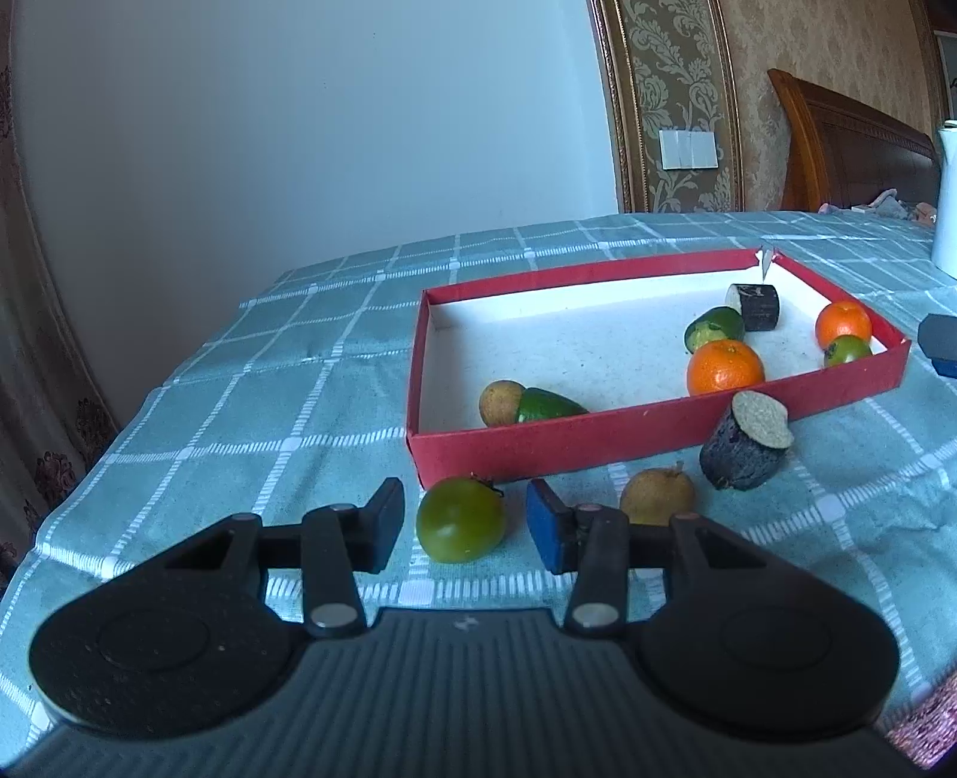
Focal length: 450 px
If you sort the dark cut cylinder near (746, 441) and the brown fruit near (501, 404) by negative x ascending, which is at index 0, the dark cut cylinder near (746, 441) or the brown fruit near (501, 404)?
the dark cut cylinder
If a scanner read the photo column by column starting from the left, which would it reach first: the brown fruit near (501, 404) or the dark cut cylinder near (746, 441)?
the brown fruit
Would taping a card over the left half of the image leave the teal checked cloth near (240, 407) mostly uncovered?
no
